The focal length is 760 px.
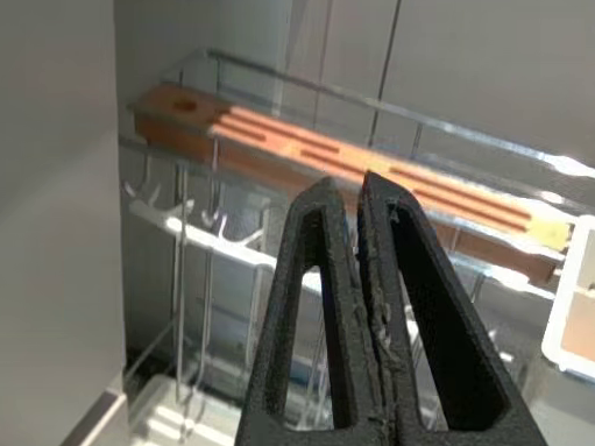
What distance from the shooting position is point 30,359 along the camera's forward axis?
1.450 feet

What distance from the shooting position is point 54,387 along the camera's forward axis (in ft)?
1.56

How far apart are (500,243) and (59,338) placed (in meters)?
0.31

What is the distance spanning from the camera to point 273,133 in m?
0.61

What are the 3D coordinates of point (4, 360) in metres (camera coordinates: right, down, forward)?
(-0.164, 0.076, 0.415)

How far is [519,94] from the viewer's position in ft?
2.37

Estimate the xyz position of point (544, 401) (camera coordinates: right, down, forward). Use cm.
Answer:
(15.2, 11.1, 47.2)

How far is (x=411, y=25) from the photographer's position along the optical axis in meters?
0.73

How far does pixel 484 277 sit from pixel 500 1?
10.78 inches

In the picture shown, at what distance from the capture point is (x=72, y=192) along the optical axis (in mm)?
424

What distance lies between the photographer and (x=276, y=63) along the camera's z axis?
0.72 m

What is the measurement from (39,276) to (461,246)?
298 millimetres

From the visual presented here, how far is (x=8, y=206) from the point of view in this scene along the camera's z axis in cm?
37.5

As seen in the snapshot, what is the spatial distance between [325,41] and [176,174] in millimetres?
242
